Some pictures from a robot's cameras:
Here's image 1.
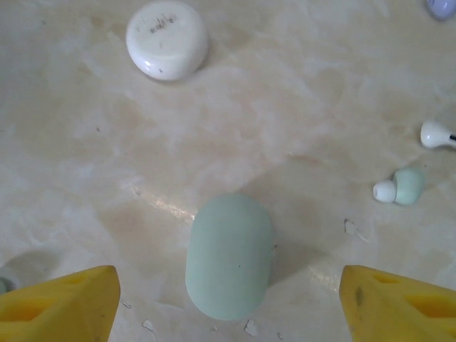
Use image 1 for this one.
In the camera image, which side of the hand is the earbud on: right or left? right
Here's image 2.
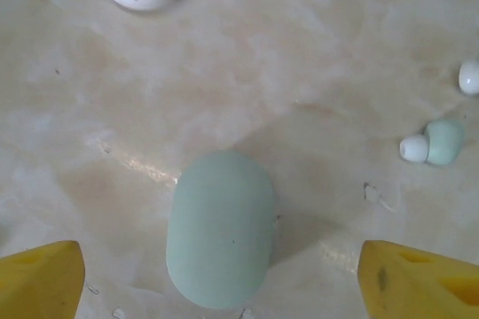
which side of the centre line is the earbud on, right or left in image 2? right
